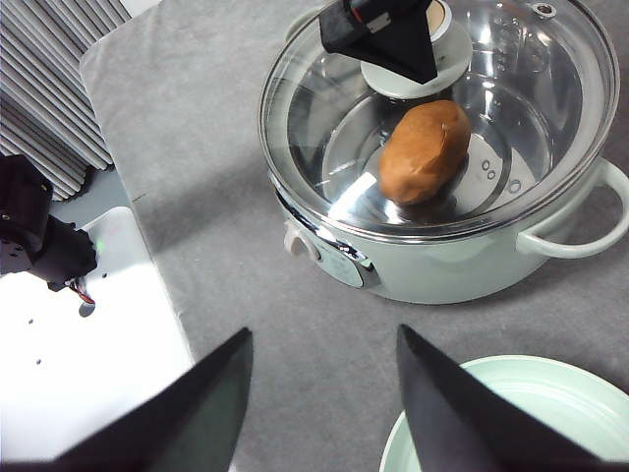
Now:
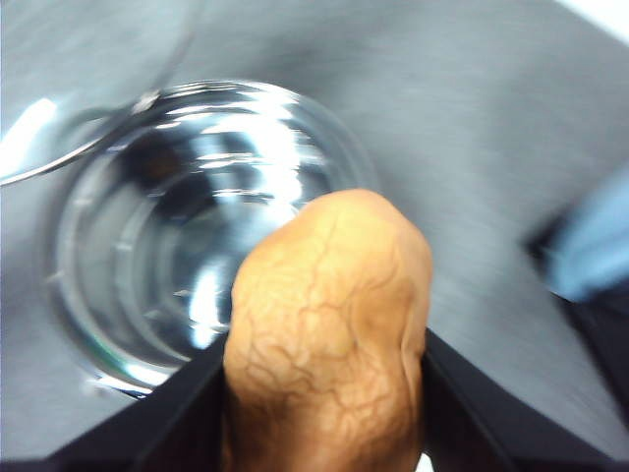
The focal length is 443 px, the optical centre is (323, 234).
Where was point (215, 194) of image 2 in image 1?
hidden
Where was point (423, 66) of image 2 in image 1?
out of view
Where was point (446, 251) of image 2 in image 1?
out of view
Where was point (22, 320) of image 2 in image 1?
[233, 209]
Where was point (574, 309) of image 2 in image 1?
out of view
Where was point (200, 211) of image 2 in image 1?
hidden
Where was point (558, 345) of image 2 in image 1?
out of view
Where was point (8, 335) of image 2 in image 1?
[220, 220]
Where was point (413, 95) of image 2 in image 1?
out of view
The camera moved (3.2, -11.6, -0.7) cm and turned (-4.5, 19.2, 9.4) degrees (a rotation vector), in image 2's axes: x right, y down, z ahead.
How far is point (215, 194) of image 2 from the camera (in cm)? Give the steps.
Match in image 1: hidden, so can't triangulate
Estimated depth ≈ 42.1 cm
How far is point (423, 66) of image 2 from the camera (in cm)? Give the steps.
Match in image 1: out of view, so can't triangulate
Estimated depth ≈ 52.3 cm
